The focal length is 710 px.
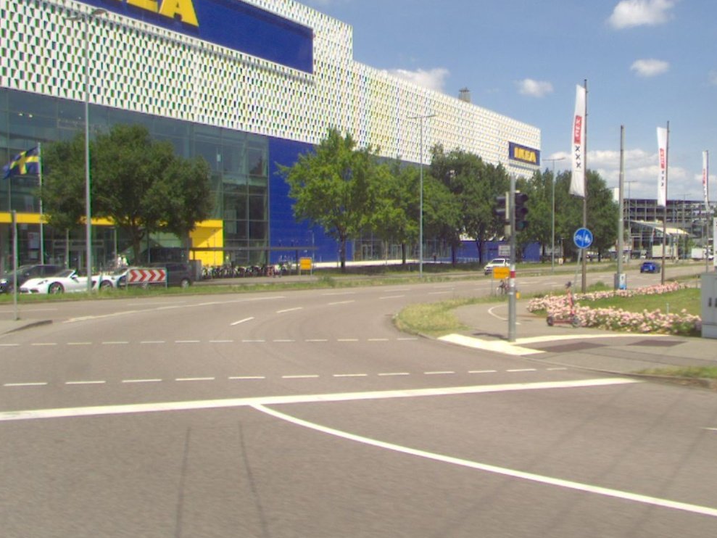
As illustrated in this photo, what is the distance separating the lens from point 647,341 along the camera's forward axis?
14.5 metres

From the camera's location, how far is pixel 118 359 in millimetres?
12762

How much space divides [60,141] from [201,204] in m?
9.99

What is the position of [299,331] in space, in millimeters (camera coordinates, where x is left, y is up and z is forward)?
(1497, -1590, 19098)

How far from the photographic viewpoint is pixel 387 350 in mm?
14419

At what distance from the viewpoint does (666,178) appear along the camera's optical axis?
46.9 meters

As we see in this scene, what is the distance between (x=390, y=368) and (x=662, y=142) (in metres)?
41.3

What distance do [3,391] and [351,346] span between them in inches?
282

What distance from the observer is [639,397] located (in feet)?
28.1

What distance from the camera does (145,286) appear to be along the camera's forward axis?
35790 mm

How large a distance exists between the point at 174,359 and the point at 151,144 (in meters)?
45.5

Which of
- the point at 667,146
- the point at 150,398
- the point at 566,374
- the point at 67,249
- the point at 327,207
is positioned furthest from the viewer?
the point at 327,207

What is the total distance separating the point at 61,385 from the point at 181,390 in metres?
1.75

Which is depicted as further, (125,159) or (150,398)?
(125,159)

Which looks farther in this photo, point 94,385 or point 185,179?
point 185,179

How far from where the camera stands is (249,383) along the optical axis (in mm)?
10093

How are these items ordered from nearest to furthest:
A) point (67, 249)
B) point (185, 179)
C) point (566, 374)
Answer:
point (566, 374) → point (185, 179) → point (67, 249)

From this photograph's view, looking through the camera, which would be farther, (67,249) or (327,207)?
(327,207)

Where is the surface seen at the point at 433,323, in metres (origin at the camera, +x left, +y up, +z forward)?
(-2.05, -1.43, 19.18)

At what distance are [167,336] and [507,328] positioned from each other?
8554 mm

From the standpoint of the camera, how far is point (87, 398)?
8.94 m

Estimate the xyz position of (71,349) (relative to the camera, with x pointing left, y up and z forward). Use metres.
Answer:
(5.56, -1.51, 14.67)

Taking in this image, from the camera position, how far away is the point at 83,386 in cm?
994
